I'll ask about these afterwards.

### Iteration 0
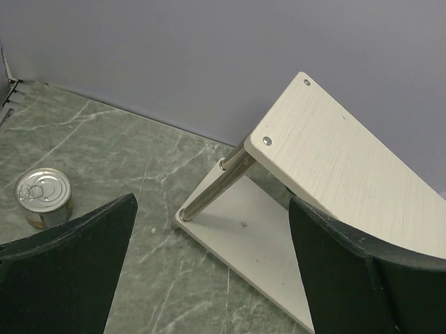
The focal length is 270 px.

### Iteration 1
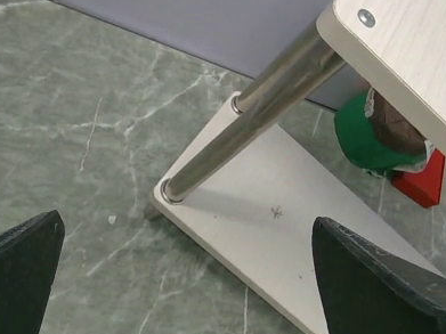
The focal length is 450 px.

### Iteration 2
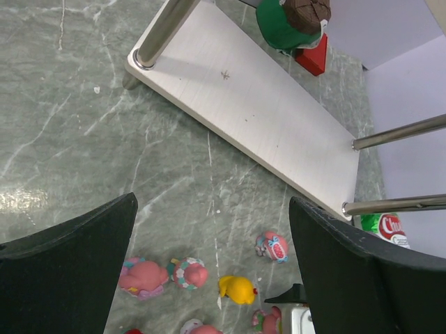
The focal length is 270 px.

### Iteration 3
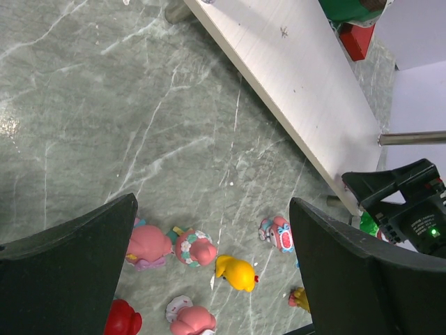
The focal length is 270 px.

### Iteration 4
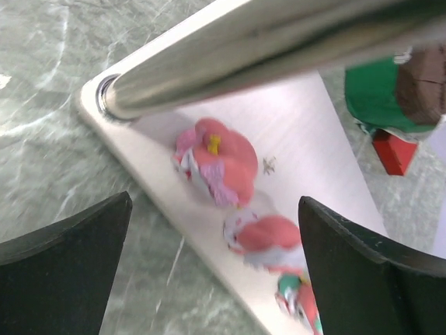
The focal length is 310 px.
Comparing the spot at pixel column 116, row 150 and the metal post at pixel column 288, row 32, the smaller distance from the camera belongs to the metal post at pixel column 288, row 32.
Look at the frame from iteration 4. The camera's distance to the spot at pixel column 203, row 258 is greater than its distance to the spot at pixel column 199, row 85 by 13.4 cm.
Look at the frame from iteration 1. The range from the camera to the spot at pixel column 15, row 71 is 51.5 cm.
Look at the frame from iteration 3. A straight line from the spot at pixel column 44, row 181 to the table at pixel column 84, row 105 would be 8.2 cm long.
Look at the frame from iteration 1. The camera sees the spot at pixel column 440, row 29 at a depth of 28.9 cm.
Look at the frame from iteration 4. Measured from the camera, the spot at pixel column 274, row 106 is 26.0 cm away.
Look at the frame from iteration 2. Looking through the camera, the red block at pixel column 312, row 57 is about 65.6 cm away.
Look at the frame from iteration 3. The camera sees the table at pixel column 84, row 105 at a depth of 26.9 cm.
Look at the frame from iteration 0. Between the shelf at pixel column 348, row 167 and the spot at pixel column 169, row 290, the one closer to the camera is the shelf at pixel column 348, row 167.
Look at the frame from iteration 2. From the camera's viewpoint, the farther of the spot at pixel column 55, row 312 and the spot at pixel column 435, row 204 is the spot at pixel column 435, row 204.
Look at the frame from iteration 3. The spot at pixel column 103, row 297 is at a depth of 11.1 cm.
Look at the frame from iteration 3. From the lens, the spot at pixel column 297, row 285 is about 51.6 cm away.
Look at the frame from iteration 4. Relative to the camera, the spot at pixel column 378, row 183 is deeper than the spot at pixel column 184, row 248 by 20.9 cm.
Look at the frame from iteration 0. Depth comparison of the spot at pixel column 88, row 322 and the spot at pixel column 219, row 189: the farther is the spot at pixel column 219, row 189.
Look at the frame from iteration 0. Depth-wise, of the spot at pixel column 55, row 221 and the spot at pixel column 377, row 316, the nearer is the spot at pixel column 377, row 316.
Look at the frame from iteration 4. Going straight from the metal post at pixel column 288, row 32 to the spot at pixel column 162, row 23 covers 23.3 cm.
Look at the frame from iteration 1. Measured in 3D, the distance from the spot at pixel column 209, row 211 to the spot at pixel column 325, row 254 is 36.1 cm.
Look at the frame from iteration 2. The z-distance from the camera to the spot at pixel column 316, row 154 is 52.8 cm.
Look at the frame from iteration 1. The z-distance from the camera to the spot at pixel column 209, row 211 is 48.9 cm.
